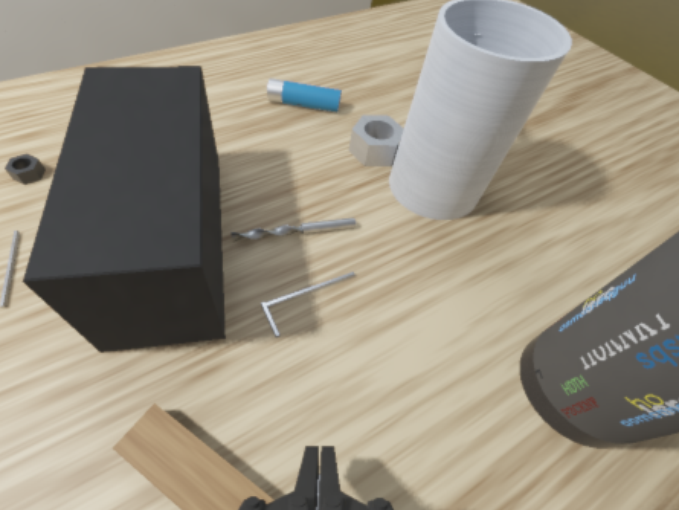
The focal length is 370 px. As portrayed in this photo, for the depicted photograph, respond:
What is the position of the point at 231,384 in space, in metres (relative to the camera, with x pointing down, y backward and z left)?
(0.072, -0.194, 0.060)

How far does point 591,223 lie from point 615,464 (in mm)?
181

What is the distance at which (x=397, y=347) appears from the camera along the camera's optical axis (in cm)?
22.0

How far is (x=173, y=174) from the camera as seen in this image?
0.595 ft

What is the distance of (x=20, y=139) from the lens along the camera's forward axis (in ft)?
0.944

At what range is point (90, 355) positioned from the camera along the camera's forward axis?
0.633 feet

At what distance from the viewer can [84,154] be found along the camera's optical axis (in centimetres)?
18.2

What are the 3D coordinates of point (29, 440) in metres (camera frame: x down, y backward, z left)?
(0.091, -0.163, 0.152)

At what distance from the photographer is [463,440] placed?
7.56 inches

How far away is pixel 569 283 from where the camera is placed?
268mm

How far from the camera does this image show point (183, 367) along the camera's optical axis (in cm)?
19.6
